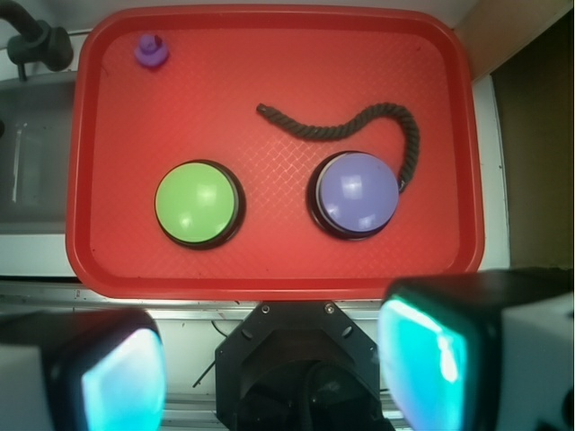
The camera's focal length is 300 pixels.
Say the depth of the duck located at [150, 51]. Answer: Approx. 28.3 cm
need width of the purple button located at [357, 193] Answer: Approx. 7.4 cm
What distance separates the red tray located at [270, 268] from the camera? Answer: Approx. 28.7 cm
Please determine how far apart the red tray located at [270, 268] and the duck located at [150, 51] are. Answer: Approx. 24.5 cm
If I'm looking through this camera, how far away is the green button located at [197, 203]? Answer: Approx. 25.6 cm
